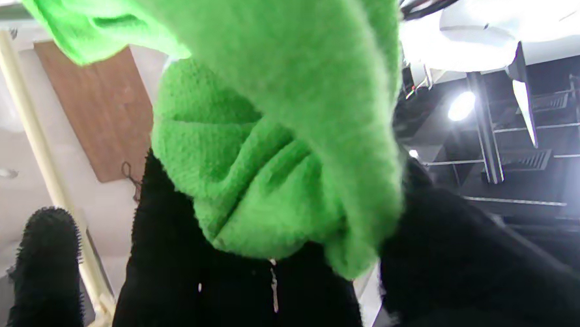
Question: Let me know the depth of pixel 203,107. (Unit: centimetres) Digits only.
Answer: 8.9

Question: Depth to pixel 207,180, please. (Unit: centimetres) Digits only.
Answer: 9.0

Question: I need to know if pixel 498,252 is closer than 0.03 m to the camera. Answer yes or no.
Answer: no

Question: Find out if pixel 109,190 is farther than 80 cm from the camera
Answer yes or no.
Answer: no

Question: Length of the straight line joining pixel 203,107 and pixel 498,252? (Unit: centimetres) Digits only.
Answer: 6.8

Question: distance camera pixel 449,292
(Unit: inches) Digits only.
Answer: 2.7

